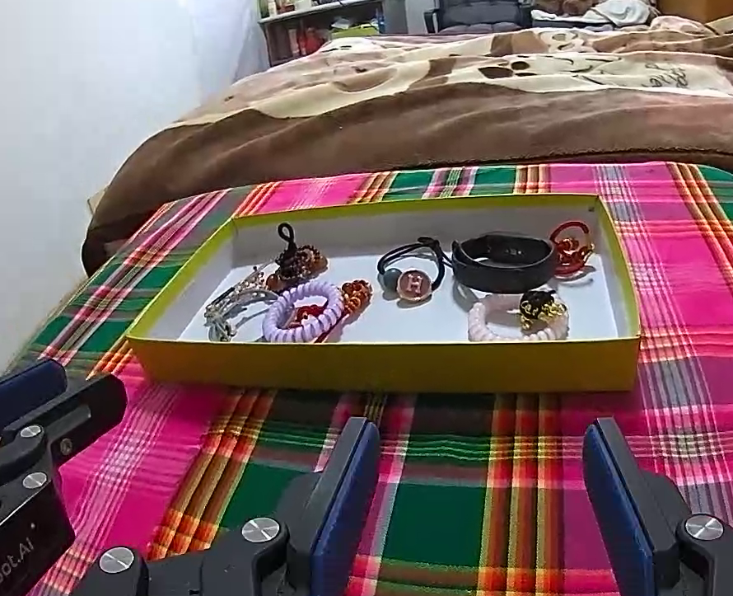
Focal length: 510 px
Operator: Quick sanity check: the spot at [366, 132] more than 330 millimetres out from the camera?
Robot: yep
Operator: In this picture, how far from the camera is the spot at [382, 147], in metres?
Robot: The camera is 0.789 metres from the spot at [382, 147].
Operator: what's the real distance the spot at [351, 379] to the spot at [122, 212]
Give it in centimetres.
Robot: Somewhere around 83.0 centimetres.
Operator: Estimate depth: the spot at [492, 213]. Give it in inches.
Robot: Estimated at 13.2 inches.
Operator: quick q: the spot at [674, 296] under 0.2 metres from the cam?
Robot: nope
